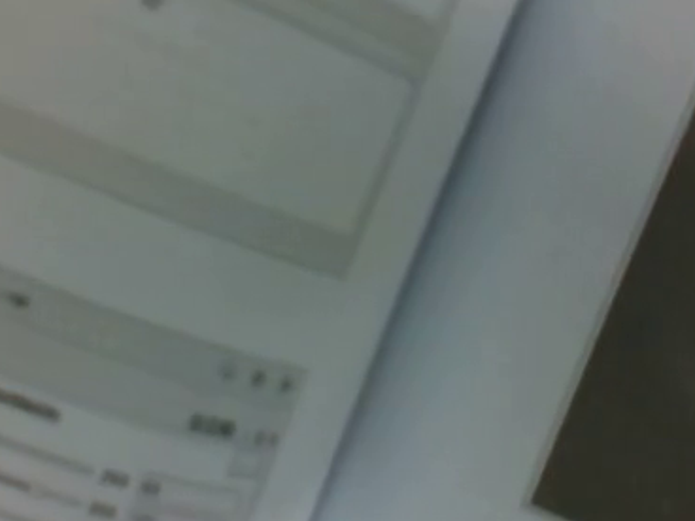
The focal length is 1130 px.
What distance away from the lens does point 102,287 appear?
0.132 meters

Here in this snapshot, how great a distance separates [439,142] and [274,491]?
47 millimetres

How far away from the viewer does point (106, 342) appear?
0.434 feet

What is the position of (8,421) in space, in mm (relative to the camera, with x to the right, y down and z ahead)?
(-40, 19, 132)

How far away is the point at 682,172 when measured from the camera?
5.20 inches

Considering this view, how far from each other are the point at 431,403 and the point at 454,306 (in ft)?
0.039

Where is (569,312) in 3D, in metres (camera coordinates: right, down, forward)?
(0.026, 0.006, 0.134)

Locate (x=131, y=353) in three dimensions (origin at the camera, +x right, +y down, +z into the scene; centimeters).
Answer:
(-2.6, 1.1, 13.3)

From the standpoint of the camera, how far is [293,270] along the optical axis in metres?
0.136

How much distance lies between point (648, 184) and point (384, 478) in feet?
0.154

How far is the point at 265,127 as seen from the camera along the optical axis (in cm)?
13.4

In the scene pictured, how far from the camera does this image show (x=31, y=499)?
13.3 cm

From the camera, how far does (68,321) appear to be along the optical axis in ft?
0.433

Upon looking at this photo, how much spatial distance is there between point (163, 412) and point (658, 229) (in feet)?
0.202

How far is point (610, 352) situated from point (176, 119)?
57mm

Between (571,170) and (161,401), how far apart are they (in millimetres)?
56

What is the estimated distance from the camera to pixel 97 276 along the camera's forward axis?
132 mm

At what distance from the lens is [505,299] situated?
5.35 inches
